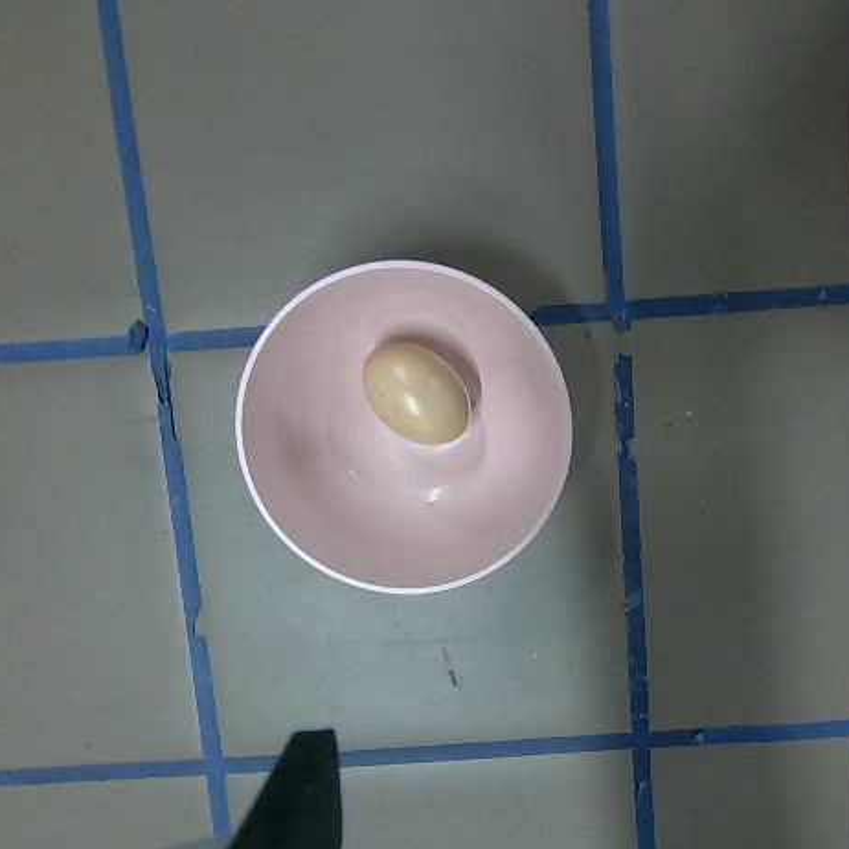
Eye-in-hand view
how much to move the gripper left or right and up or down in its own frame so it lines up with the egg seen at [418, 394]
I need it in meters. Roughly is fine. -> 0.06 m to the left and 0.06 m up.
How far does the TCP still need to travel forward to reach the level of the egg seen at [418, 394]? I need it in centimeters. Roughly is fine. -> 25 cm.
